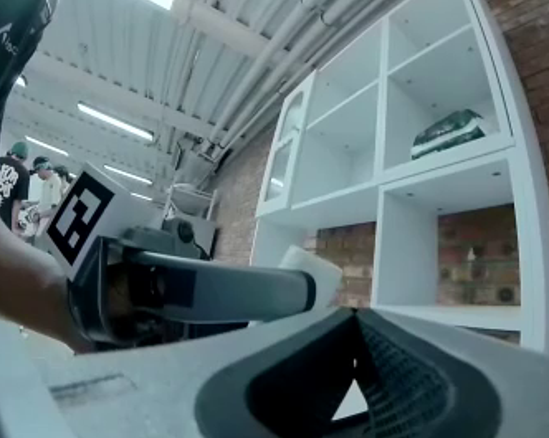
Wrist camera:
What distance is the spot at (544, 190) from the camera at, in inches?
10.7

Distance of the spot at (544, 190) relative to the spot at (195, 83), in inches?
130.9

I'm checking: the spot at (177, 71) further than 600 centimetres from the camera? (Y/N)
N.

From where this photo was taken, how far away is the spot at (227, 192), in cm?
336.0

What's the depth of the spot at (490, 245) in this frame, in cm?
48.1

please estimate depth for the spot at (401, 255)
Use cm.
47.8

